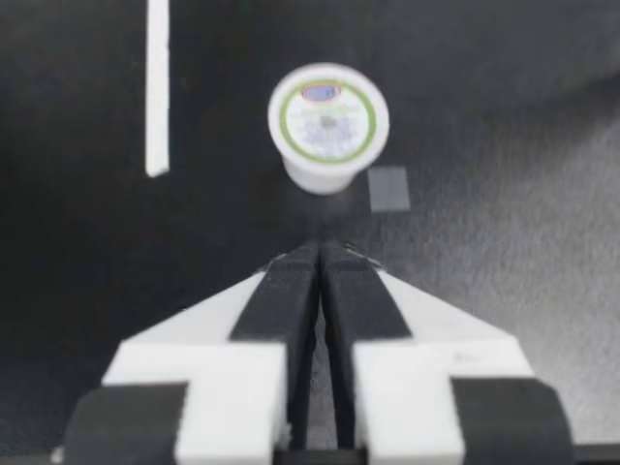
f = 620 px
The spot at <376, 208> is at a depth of 281 mm.
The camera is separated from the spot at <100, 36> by 288 mm.
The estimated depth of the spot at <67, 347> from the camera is 250 mm.
